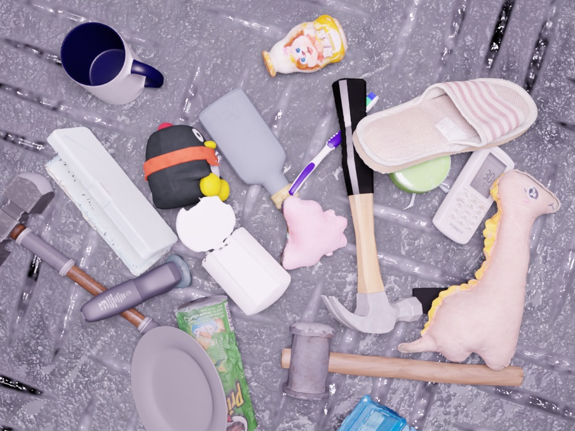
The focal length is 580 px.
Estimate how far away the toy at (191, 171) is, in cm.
74.8
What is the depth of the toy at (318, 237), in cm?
77.0
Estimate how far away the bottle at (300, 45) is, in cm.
77.0
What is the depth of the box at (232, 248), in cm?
73.8
